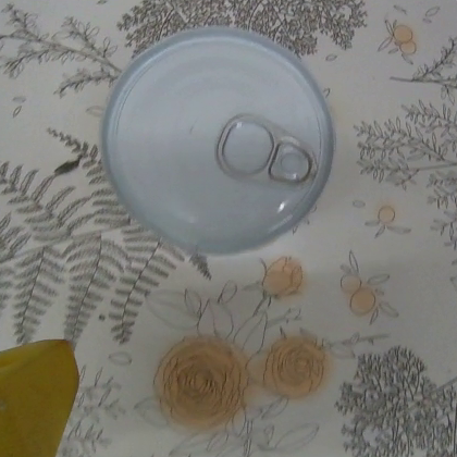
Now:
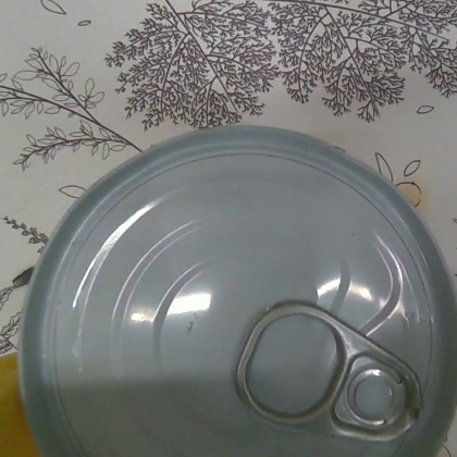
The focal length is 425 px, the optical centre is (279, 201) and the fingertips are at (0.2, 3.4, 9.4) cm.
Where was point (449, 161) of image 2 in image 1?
[349, 89]
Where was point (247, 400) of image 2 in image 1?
[223, 164]
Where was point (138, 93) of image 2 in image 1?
[140, 46]
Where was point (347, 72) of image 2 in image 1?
[279, 34]
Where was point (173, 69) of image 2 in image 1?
[164, 31]
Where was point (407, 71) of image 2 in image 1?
[318, 33]
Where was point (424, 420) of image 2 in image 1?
[318, 180]
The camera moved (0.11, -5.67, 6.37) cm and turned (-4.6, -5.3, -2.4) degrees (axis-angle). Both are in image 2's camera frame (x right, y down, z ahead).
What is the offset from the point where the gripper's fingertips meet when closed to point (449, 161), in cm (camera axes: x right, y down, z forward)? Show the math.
Same point in image 1: (349, 89)
Lens distortion: small
Corrected for the turn = (349, 89) rotated by (4.6, 5.3, 2.4) degrees = (398, 53)
Shift in y = 53 - 161 = -108 px
Pixels from centre = 53 - 201 = -148 px
Depth = (focal length × move down - pixels from centre × move ahead) / shift = (425 × (-5.67) - (-148) × 6.37) / (-108) = (-2409.75 - (-942.76)) / (-108) = -1466.99 / (-108) = 13.6 cm
Right of the camera = (x - centre x) × depth / focal length = (449 - 279) × 13.6 / 425 = 5.4 cm
Down from the camera = (y - centre y) × depth / focal length = (161 - 201) × 13.6 / 425 = -1.3 cm
Offset = (right, down, depth) - fingertips = (5.4, -1.3, 13.6) - (0.2, 3.4, 9.4) = (5.2, -4.7, 4.2) cm
Between the fingers? no
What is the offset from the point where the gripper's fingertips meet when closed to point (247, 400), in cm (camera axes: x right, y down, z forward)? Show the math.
Same point in image 1: (223, 164)
Lens distortion: small
Corrected for the turn = (223, 164) rotated by (4.6, 5.3, 2.4) degrees = (265, 128)
Shift in y = 128 - 400 = -272 px
Pixels from centre = 128 - 201 = -73 px
Depth = (focal length × move down - pixels from centre × move ahead) / shift = (425 × (-5.67) - (-73) × 6.37) / (-272) = (-2409.75 - (-465.01)) / (-272) = -1944.74 / (-272) = 7.1 cm
Right of the camera = (x - centre x) × depth / focal length = (247 - 279) × 7.1 / 425 = -0.5 cm
Down from the camera = (y - centre y) × depth / focal length = (400 - 201) × 7.1 / 425 = 3.3 cm
Offset = (right, down, depth) - fingertips = (-0.5, 3.3, 7.1) - (0.2, 3.4, 9.4) = (-0.7, -0.1, -2.3) cm
Between the fingers? maybe
